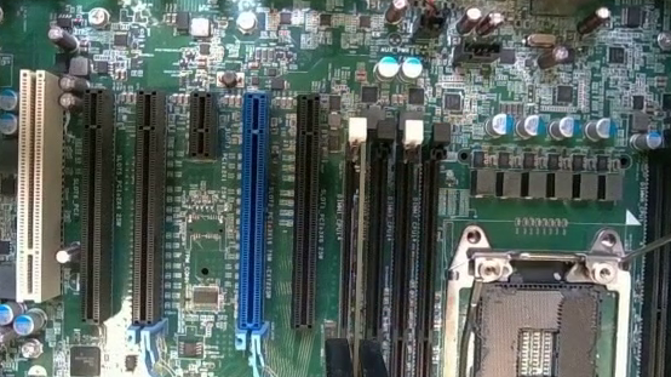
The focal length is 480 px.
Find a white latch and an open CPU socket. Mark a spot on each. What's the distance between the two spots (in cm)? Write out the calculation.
White latch: pixel (356, 130), depth ≈ 17.2 cm
Open CPU socket: pixel (542, 349), depth ≈ 19.2 cm
Gap in the image plane ≈ 11.5 cm
Depth gap = 19.2 - 17.2 = 2.0 cm
Straight-line distance = sqrt(gap in the image plane^2 + depth gap^2) = sqrt(11.5^2 + 2.0^2) = 11.7 cm
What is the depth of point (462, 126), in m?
0.190
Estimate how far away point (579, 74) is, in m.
0.191
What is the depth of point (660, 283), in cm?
19.2
